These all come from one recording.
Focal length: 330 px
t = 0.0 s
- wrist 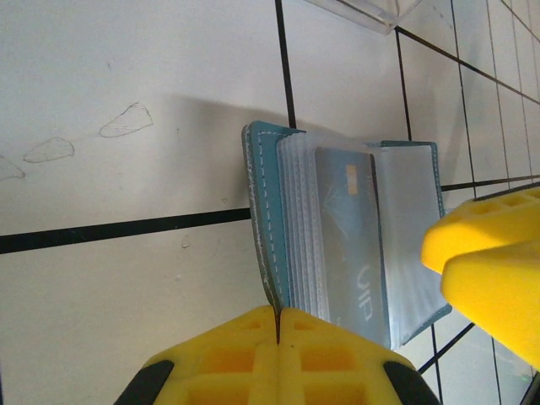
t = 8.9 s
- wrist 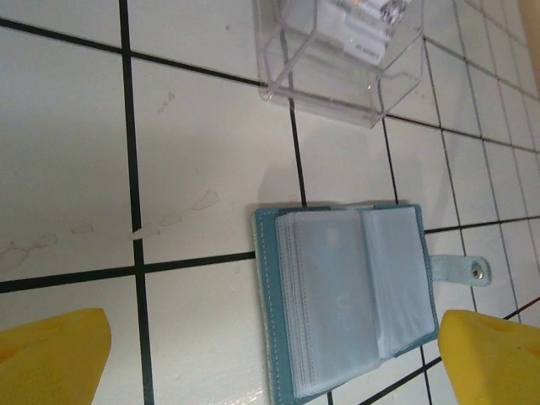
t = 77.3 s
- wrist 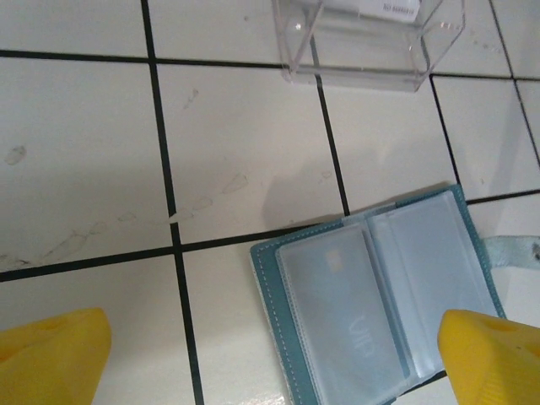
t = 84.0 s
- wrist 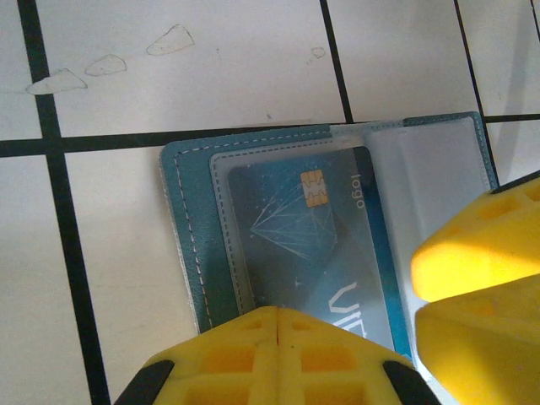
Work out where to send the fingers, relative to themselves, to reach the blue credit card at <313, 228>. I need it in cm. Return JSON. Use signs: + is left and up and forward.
{"left_cm": -1.2, "up_cm": 1.9, "forward_cm": 2.1}

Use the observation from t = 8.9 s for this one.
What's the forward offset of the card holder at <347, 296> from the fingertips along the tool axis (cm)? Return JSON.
{"answer_cm": 8.4}

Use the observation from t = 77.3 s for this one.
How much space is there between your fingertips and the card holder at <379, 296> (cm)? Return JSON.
{"answer_cm": 11.1}

